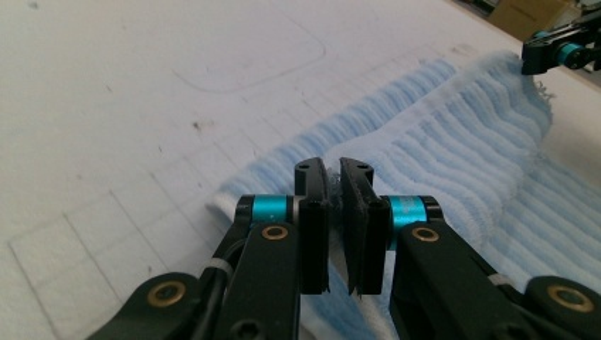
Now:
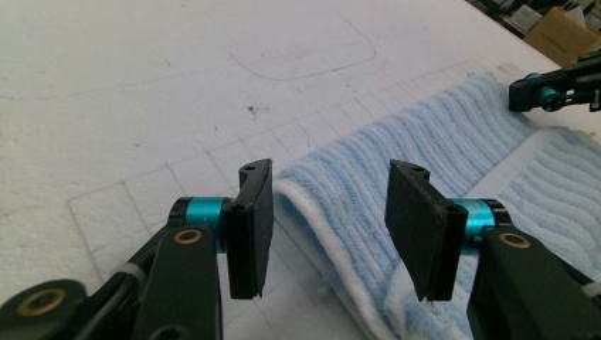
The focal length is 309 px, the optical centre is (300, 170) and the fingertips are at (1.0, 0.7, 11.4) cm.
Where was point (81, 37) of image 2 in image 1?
[15, 72]
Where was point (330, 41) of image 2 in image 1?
[278, 45]
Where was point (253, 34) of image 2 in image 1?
[197, 48]
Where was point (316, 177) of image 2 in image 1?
[251, 188]
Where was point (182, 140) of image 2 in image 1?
[125, 166]
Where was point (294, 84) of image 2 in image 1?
[240, 94]
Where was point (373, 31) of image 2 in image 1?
[322, 29]
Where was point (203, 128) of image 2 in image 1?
[147, 150]
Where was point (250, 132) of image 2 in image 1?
[195, 149]
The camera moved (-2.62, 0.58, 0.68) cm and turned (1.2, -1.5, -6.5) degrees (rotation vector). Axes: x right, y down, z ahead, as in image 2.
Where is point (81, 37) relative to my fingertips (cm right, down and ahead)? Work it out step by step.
Same point in image 1: (15, 72)
Lens distortion: small
Without the rotation = (15, 72) rotated by (-1.2, 1.5, 6.5) degrees = (44, 51)
Parallax in x = 44 - 81 = -37 px
Pixels from centre = 44 - 300 = -256 px
Depth = (focal length * move right - pixels from centre * move ahead) / parallax = (309 * (-2.62) - (-256) * 0.68) / (-37) = (-809.58 - (-174.08)) / (-37) = -635.5 / (-37) = 17.2 cm
Right of the camera ~ -12.4 cm
Down from the camera ~ -7.5 cm
From the fingertips = (right, down, depth) - fingertips = (-12.4, -7.5, 17.2) - (1.0, 0.7, 11.4) = (-13.4, -8.2, 5.8) cm
Would the fingertips close on that exact spot? no
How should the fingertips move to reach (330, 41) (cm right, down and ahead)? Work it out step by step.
Same point in image 1: (278, 45)
Lens distortion: small
Without the rotation = (278, 45) rotated by (-1.2, 1.5, 6.5) degrees = (300, 51)
Parallax in x = 300 - 330 = -30 px
Pixels from centre = 300 - 300 = 0 px
Depth = (focal length * move right - pixels from centre * move ahead) / parallax = (309 * (-2.62) - 0 * 0.68) / (-30) = (-809.58 - 0) / (-30) = -809.58 / (-30) = 27.0 cm
Right of the camera = (x - centre x) * depth / focal length = (330 - 300) * 27.0 / 309 = 2.6 cm
Down from the camera = (y - centre y) * depth / focal length = (41 - 170) * 27.0 / 309 = -11.3 cm
From the fingertips = (right, down, depth) - fingertips = (2.6, -11.3, 27.0) - (1.0, 0.7, 11.4) = (1.6, -12.0, 15.6) cm
Would the fingertips close on that exact spot? no
